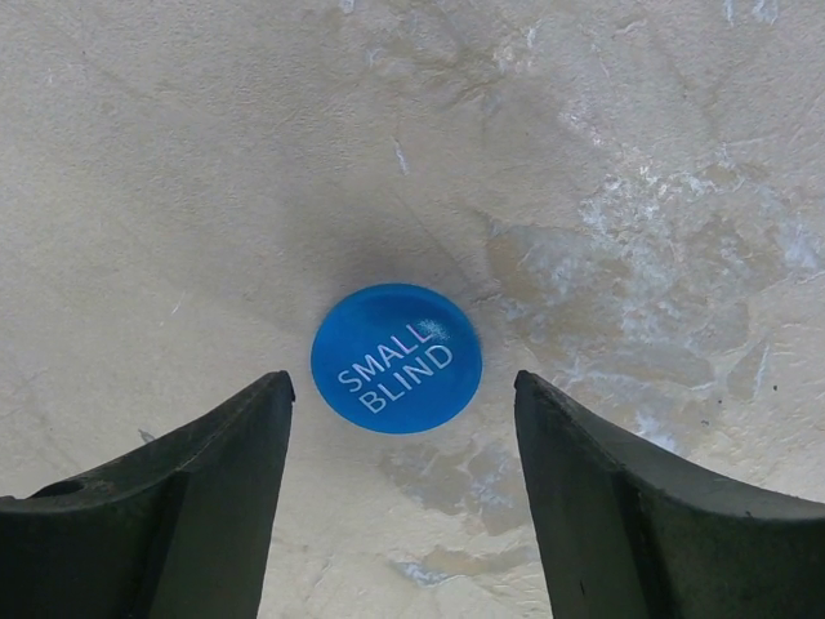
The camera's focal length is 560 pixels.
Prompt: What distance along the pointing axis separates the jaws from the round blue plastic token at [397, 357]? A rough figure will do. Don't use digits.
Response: Two centimetres

